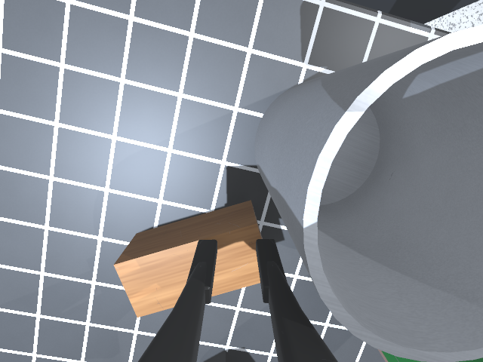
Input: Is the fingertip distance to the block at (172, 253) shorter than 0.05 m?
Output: Yes.
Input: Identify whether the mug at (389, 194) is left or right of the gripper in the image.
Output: Right.
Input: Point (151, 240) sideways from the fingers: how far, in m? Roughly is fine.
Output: Left by 0.05 m.
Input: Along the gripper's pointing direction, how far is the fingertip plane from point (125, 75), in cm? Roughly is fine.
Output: About 4 cm.
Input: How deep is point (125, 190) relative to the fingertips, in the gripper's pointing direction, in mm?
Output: About 38 mm.
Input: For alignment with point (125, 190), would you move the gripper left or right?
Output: Left.
